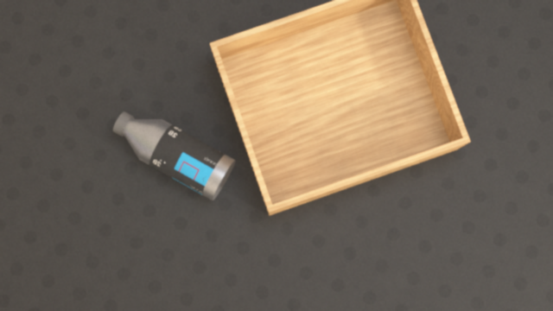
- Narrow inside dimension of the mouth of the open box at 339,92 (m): 0.212 m
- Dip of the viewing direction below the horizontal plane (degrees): 83 deg
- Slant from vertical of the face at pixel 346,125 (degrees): 90 deg
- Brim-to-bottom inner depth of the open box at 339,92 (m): 0.073 m
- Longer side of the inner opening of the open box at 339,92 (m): 0.252 m
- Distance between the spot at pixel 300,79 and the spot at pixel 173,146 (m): 0.197 m
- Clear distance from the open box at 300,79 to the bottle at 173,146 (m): 0.018 m
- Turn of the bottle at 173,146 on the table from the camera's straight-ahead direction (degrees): 61 deg
